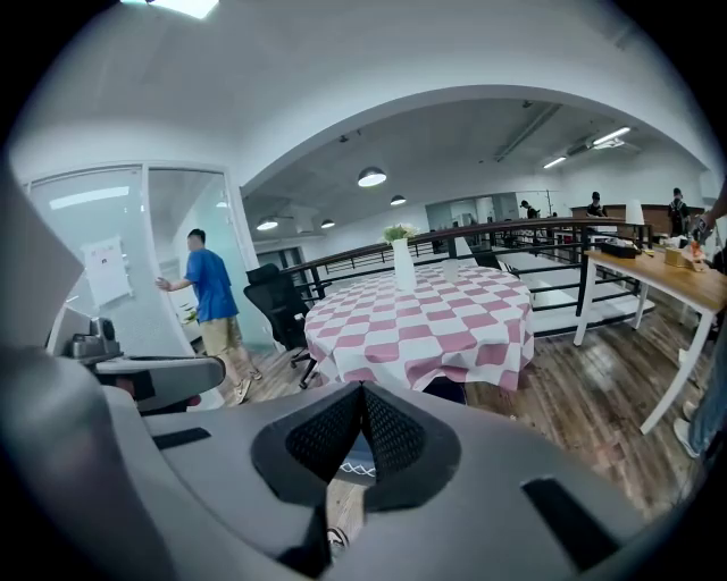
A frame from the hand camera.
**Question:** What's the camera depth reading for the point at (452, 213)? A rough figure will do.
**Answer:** 5.1 m

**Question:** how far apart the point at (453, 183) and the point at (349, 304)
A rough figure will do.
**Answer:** 5.6 m

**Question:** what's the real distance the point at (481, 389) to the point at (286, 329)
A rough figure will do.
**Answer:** 1.5 m

